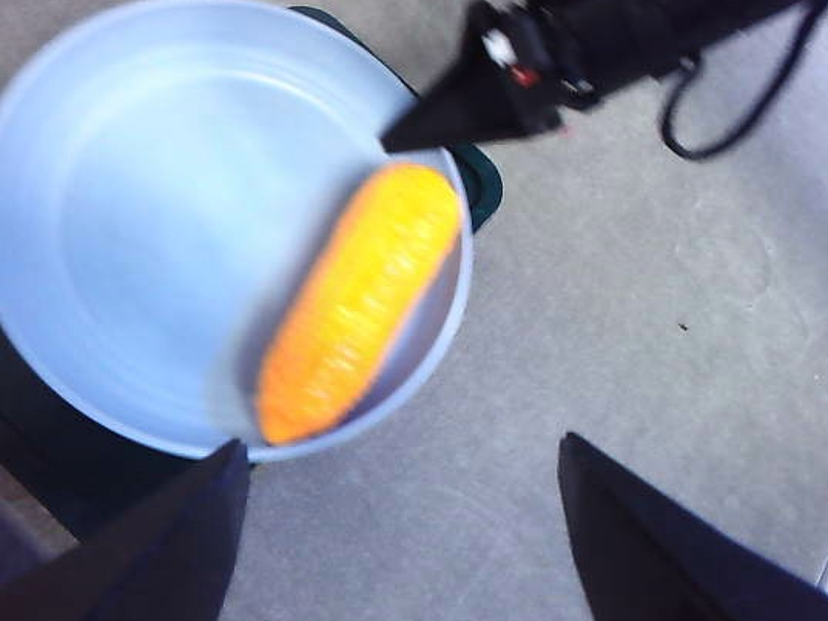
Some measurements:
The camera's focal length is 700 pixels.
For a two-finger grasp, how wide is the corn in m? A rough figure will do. about 0.05 m
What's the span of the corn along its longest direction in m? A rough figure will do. about 0.13 m
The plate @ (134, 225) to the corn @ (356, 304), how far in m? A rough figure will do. about 0.10 m
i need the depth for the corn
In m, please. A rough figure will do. about 0.27 m
